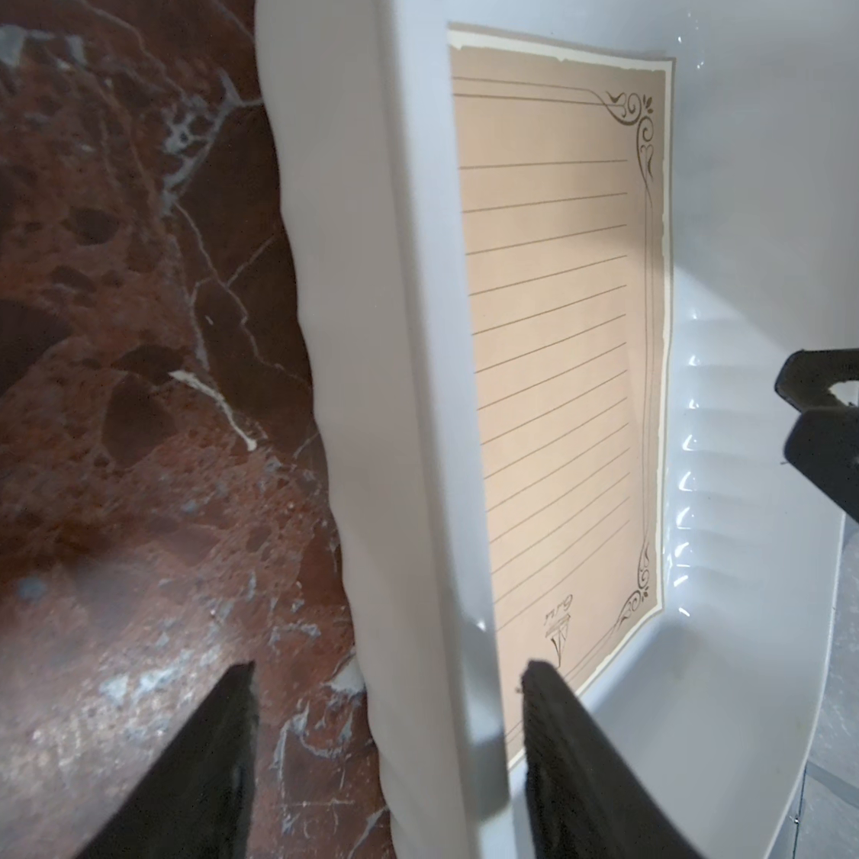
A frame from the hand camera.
side shift to align with the ruled paper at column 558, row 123 ... 59 millimeters to the right.
Up/down (gripper camera) from the tool axis to the ruled paper ... Up.
gripper advance to level with the ruled paper ... 140 millimeters.
